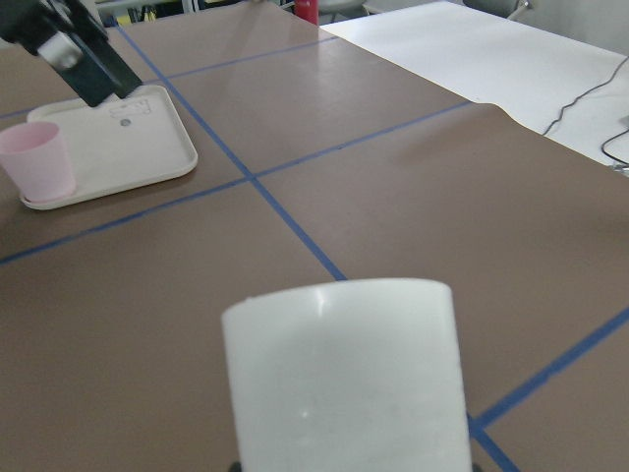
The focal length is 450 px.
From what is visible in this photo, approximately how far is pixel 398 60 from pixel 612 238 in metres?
0.84

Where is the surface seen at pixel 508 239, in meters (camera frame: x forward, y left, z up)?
(0.494, -0.209, -0.005)

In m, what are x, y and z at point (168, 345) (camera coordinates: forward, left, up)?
(0.403, 0.130, -0.099)

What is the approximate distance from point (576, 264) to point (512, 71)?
79.9 cm

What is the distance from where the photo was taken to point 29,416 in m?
0.36

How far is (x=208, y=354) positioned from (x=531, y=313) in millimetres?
294

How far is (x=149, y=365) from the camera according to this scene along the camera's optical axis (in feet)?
1.27

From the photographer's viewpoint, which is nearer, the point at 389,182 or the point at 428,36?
the point at 389,182

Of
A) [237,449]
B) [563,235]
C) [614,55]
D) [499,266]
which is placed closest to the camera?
[237,449]

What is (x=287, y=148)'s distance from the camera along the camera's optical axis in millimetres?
652

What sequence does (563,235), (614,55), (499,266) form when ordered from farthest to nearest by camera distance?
(614,55), (563,235), (499,266)

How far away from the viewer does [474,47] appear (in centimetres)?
123.4

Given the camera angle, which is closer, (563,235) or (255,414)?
(255,414)

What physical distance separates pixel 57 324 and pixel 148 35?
859mm

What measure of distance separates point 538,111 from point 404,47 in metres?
0.46

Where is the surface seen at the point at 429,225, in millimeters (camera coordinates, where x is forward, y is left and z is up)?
(515, -129, 10)

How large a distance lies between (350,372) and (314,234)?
1.311ft

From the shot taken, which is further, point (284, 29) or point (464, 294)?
point (284, 29)

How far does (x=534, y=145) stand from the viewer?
2.098 feet

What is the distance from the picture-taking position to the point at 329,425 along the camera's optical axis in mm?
111

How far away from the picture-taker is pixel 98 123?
0.73 m

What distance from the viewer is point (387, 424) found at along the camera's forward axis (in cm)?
11.1

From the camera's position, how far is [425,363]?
0.382 ft
